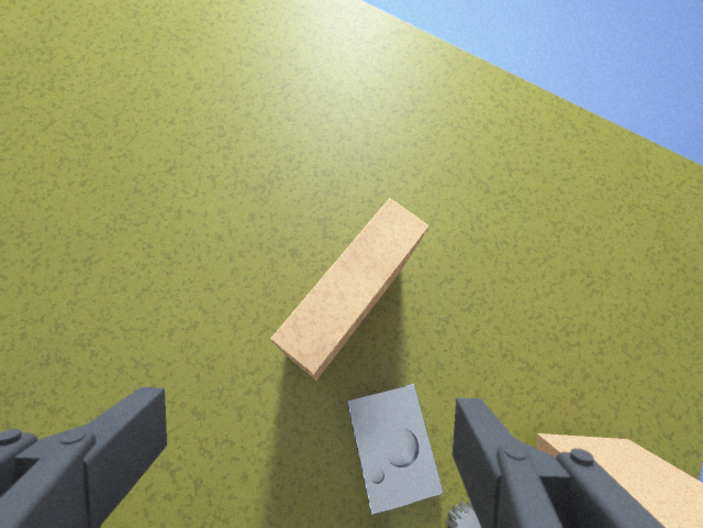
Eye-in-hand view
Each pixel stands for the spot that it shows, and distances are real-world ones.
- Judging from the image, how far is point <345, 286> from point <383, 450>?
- 6.7 in.
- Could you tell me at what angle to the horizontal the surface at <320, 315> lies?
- 0 deg.
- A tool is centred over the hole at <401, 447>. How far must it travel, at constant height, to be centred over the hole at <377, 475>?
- 1.2 in.
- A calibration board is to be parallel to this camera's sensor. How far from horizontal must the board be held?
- 19 deg.
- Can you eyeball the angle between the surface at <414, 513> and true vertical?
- 90 deg.
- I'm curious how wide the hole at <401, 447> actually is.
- 1.3 in.
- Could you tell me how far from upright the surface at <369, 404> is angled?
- 90 deg.
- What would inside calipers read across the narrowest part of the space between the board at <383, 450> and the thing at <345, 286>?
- 1.3 in.
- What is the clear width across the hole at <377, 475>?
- 0.5 in.
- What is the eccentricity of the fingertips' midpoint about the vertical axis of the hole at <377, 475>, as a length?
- 3.1 in.
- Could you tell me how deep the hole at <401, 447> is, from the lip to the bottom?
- 0.4 in.
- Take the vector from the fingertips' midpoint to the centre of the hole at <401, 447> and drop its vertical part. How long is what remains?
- 3.2 in.
